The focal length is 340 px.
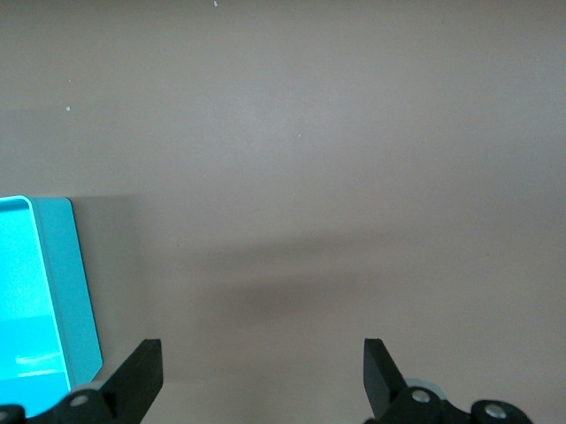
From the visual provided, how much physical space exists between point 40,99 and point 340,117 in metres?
0.48

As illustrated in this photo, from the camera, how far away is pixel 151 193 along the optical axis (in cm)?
55.9

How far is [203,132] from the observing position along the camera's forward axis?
547 mm

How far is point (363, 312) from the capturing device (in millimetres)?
593

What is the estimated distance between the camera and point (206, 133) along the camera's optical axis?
1.795 ft

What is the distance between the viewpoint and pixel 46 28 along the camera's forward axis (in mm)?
522

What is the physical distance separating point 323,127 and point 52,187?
1.480 feet

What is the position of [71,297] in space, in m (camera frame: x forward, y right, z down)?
(0.526, -0.332, 0.126)

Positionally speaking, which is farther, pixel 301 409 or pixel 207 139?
pixel 301 409

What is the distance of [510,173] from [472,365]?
0.34m

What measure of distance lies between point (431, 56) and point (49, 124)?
61.6cm

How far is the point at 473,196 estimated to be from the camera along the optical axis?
568 mm

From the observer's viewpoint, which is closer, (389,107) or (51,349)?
(389,107)

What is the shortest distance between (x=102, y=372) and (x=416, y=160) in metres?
0.65

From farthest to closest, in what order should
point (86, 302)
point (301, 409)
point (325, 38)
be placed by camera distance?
point (301, 409) → point (86, 302) → point (325, 38)

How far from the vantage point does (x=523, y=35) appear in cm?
53.4

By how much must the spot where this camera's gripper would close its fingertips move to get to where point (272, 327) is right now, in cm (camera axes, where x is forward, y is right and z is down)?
(42.9, -1.2, 13.1)

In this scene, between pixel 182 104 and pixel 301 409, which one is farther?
pixel 301 409

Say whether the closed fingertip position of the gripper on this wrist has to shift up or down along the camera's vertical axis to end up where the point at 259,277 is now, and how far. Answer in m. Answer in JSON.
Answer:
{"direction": "down", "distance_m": 0.043}

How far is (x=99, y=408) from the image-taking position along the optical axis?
0.10 meters

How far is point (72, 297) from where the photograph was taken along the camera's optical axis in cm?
52.8

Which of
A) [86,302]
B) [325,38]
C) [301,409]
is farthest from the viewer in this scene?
[301,409]

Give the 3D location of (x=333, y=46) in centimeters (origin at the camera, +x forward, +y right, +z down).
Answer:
(53.2, 7.5, -26.5)

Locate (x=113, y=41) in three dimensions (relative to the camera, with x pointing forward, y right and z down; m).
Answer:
(0.526, -0.267, -0.270)

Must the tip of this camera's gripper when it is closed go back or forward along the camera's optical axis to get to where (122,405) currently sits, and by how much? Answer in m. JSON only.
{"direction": "back", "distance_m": 0.049}

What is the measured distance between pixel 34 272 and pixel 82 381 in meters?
0.20

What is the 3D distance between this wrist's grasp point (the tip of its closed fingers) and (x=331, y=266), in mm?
426
